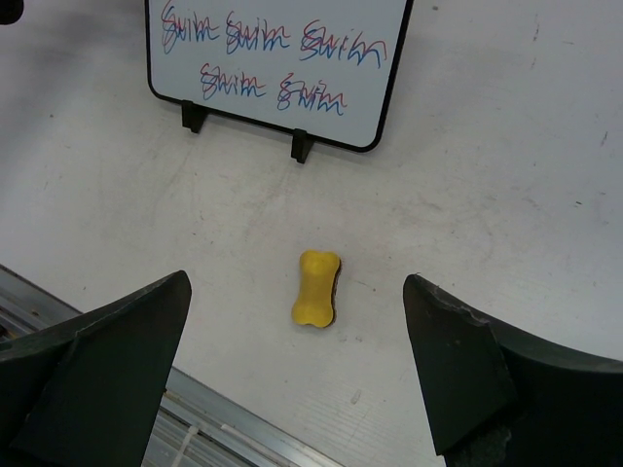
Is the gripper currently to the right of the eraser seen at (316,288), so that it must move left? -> No.
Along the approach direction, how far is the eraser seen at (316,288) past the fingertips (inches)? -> 4.5
